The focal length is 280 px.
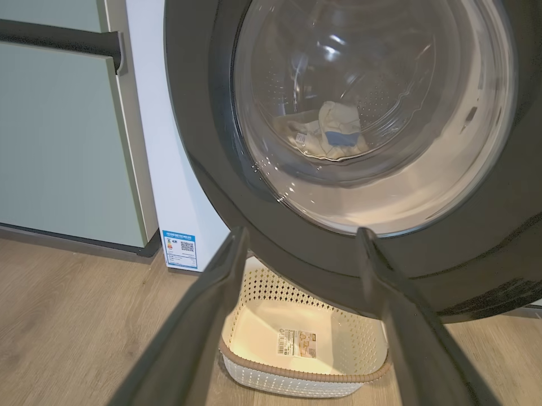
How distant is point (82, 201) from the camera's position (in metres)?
0.56

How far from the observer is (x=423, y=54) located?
0.33 meters

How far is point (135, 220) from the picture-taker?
0.58 meters

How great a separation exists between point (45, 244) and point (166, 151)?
509mm

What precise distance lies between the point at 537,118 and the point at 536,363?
0.73 meters

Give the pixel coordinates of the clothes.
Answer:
[332, 135]

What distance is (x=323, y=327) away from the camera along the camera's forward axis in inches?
23.31

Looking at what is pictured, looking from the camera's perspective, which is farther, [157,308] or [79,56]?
[157,308]

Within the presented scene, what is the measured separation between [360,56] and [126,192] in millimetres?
459

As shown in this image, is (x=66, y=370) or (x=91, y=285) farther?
(x=91, y=285)

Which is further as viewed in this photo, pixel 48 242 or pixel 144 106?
pixel 48 242

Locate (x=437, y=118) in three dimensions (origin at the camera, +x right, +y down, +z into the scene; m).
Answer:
(0.246, -0.126, 0.380)

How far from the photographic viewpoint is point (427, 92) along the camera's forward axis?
1.186 feet

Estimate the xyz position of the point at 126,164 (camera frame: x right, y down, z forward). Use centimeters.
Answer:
(-24.5, -6.6, 49.6)

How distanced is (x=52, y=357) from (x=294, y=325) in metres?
0.45

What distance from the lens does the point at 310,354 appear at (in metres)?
0.55

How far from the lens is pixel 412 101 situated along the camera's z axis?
373 mm

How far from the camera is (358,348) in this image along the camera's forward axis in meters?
0.52
